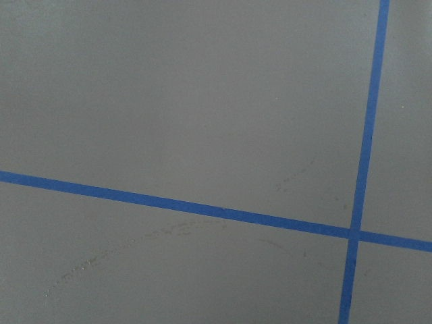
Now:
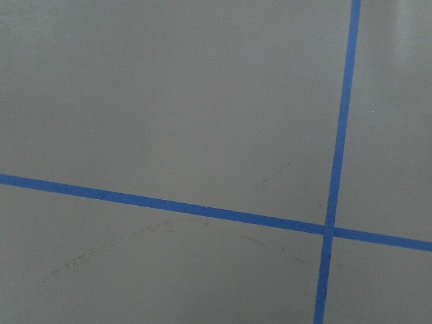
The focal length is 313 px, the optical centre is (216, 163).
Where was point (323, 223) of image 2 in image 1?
[348, 226]
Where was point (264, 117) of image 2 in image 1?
[286, 112]
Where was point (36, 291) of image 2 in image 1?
[46, 295]
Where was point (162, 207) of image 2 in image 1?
[177, 208]
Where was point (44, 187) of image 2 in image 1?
[53, 186]
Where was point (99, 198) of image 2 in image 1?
[111, 198]
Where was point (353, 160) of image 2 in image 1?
[381, 159]
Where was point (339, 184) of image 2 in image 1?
[365, 185]
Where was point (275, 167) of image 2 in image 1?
[297, 166]
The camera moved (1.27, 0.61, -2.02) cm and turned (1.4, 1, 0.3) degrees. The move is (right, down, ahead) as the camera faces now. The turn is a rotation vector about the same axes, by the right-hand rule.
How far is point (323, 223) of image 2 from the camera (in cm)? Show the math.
In image 1: (348, 226)
Lens distortion: small
Without the rotation = (348, 226) rotated by (-1.4, -1, -0.3) degrees = (343, 233)
Disparity in x = 343 - 323 = 20 px
Pixels from centre = 343 - 216 = 127 px
Depth = (focal length * move right - pixels from centre * move ahead) / disparity = (313 * 1.27 - 127 * (-2.02)) / 20 = (397.51 - (-256.54)) / 20 = 654.05 / 20 = 32.7 cm
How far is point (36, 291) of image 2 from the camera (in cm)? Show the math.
In image 1: (46, 295)
Lens distortion: small
Without the rotation = (46, 295) rotated by (-1.4, -1, -0.3) degrees = (38, 306)
Disparity in y = 306 - 291 = 15 px
Pixels from centre = 306 - 163 = 143 px
Depth = (focal length * move down - pixels from centre * move ahead) / disparity = (313 * 0.61 - 143 * (-2.02)) / 15 = (190.93 - (-288.86)) / 15 = 479.79 / 15 = 32.0 cm
